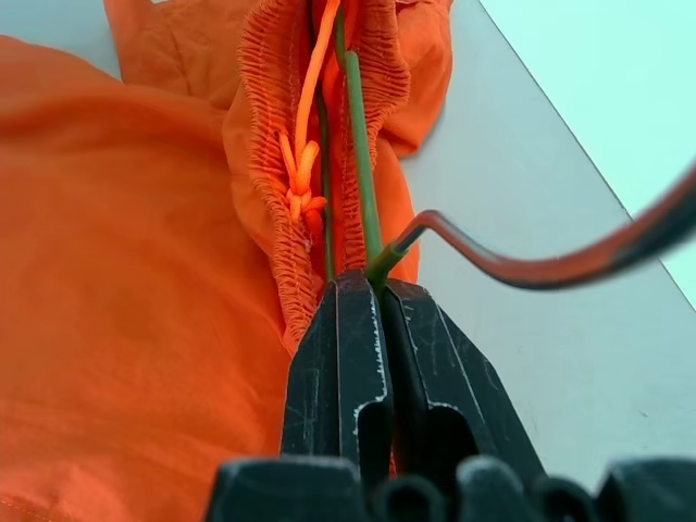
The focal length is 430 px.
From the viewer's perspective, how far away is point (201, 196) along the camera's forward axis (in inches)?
8.89

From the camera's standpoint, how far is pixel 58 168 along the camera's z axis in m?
0.225

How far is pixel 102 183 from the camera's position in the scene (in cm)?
22.4

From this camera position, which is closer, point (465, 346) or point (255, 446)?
point (465, 346)

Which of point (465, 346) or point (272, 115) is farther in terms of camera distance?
point (272, 115)

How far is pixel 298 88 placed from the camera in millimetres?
142

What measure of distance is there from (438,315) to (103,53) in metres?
0.295

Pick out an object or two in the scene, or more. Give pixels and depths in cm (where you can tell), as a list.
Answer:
- thin wire hanger (363, 185)
- gathered waistband (277, 132): 13.8 cm

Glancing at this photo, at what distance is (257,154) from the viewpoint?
0.138 m

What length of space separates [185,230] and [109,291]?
45mm

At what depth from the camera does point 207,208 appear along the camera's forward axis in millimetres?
222

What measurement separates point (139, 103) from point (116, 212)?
6.4cm

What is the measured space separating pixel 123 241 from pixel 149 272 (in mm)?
22

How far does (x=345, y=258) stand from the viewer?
5.06 inches

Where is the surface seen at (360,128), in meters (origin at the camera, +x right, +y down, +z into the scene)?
(0.005, -0.038, 0.123)

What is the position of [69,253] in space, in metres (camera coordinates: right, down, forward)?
(-0.132, -0.003, 0.206)

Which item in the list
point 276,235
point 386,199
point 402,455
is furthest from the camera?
point 386,199

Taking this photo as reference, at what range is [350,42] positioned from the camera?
0.462 feet
